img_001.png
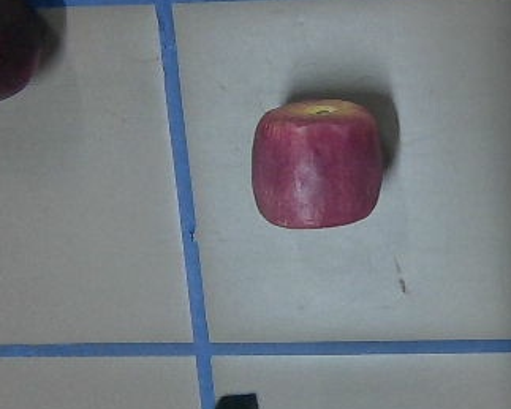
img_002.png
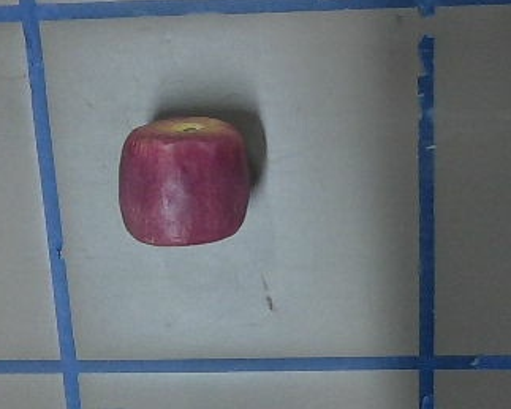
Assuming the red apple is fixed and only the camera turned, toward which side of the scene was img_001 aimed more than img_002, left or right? Left
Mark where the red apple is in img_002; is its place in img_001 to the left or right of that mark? Right
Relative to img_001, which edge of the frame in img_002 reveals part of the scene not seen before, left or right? Right
